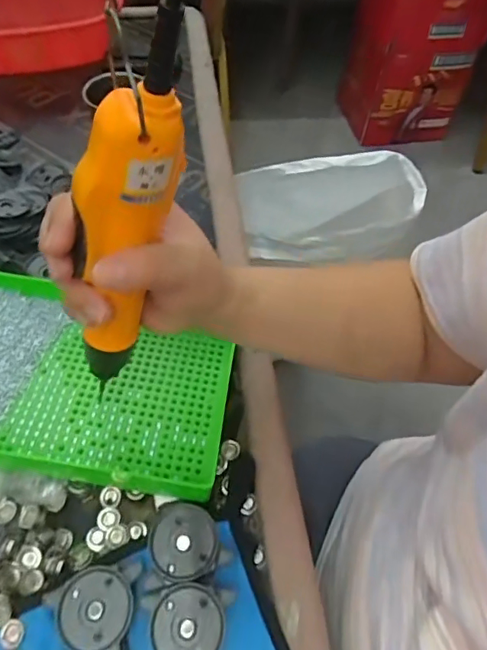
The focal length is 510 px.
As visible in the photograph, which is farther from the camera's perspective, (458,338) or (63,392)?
(63,392)

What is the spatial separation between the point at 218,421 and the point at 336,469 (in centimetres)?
26.5

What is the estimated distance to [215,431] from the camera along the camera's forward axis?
39.1cm

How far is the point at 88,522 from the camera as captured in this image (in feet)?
1.22

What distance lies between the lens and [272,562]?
35.4 cm

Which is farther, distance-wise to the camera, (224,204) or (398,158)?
(398,158)

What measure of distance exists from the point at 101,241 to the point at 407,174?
634mm

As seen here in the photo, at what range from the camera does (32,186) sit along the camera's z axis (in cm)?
52.0

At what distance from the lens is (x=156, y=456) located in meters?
0.38

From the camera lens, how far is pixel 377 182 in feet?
2.56

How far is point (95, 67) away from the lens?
67.5 cm

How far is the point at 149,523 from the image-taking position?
14.52 inches

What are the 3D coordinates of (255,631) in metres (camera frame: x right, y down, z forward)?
(0.007, 0.182, 0.333)

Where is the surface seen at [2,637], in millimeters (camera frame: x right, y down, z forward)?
(-141, 180, 320)

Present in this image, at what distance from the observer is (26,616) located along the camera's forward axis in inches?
12.85

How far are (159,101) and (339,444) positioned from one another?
1.666ft

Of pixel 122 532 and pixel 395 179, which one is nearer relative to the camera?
pixel 122 532

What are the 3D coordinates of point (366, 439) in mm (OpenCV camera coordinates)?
(144, 131, 622)

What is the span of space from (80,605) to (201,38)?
2.392 feet

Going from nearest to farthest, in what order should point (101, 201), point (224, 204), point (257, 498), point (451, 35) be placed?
point (101, 201)
point (257, 498)
point (224, 204)
point (451, 35)

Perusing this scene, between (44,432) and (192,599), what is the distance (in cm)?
15.1

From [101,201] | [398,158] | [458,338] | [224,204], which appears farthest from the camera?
[398,158]

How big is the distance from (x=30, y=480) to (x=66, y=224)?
0.724 ft
